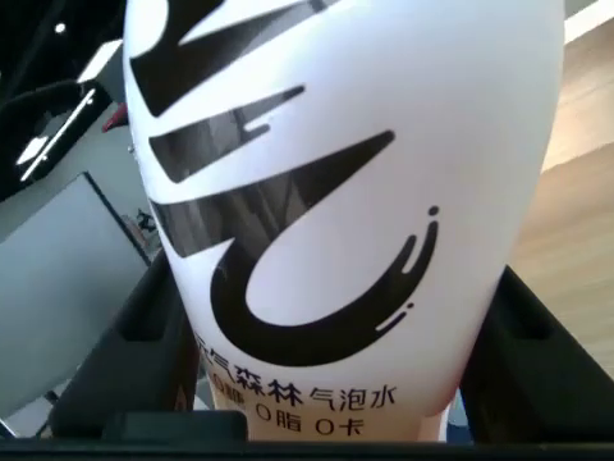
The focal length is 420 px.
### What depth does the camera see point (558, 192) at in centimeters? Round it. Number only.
50

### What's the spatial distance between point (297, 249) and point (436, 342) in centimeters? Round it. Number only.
3

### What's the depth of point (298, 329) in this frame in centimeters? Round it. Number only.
7

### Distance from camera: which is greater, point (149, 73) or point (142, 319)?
point (142, 319)

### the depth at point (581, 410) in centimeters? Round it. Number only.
7

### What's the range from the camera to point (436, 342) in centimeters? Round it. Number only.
7

